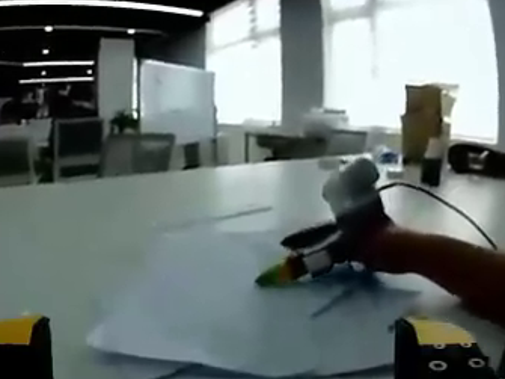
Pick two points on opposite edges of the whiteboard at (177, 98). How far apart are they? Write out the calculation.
Physical span ≈ 57.6 cm
Edges: (177, 65), (177, 142)
Span in pixels = 142 − 65 = 77 px
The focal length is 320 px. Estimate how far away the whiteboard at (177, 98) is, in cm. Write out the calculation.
Depth = focal length × physical span ÷ span in pixels = 320 × 57.6 ÷ 77 = 239.4 cm
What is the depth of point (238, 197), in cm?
84.8
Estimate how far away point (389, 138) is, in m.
2.331
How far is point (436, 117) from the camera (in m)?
1.368
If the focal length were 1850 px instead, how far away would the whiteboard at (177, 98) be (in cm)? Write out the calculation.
Depth = focal length × physical span ÷ span in pixels = 1850 × 57.6 ÷ 77 = 1383.9 cm
